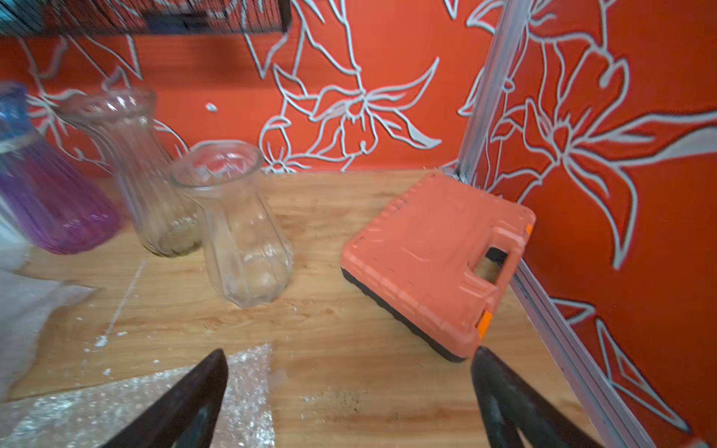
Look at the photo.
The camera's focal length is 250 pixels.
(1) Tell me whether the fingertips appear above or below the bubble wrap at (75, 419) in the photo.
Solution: Above
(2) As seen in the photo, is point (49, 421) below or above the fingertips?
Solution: Below
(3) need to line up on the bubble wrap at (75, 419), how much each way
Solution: Left 0.274 m, then down 0.189 m
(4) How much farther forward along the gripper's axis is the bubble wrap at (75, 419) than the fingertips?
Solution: ~0.075 m
